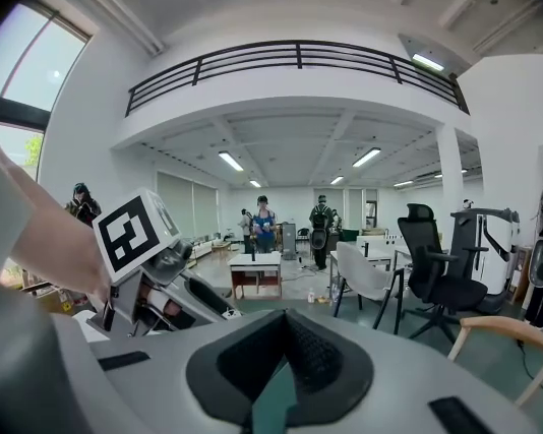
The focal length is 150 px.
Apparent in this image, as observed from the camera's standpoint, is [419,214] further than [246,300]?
No

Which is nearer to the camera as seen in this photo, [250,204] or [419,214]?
[419,214]

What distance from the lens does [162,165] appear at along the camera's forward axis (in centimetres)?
325.3

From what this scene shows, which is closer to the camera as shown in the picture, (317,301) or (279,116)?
(317,301)

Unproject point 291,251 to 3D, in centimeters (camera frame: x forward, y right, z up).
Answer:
(420.8, 55.2, -96.9)

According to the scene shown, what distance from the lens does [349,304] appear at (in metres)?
1.362

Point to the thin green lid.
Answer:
[273, 420]

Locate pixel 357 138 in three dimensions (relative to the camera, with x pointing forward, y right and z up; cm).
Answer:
(276.3, 172.6, 166.2)

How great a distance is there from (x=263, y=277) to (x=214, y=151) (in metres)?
3.069

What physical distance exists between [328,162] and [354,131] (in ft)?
5.522

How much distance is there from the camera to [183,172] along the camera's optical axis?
13.360ft

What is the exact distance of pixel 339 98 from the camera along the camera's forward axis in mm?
1457

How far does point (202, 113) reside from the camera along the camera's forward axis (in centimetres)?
173.7

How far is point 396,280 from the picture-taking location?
0.775 metres

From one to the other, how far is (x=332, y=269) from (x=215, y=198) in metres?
5.397

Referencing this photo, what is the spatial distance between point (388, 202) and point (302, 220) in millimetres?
3238

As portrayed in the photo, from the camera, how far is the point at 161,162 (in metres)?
3.195

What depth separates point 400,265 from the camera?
9.036 ft
